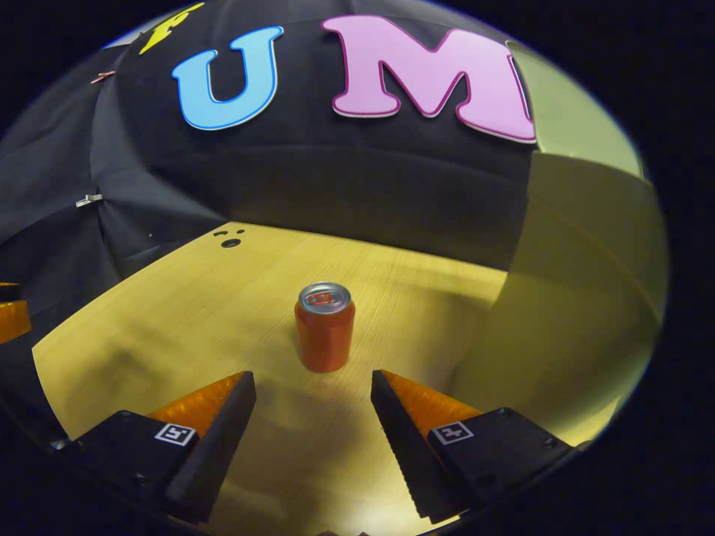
Point to the small orange-red metal pop can, then give the depth in millimetres. (325, 327), 224 mm
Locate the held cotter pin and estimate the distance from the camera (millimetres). I can't find the held cotter pin in this picture.
At which pixel can you see the light wood-grain counter, and how far away, in millimetres? (193, 313), 335 mm
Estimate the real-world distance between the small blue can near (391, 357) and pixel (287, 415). I'd need a view that shows the small blue can, and this one doesn't.
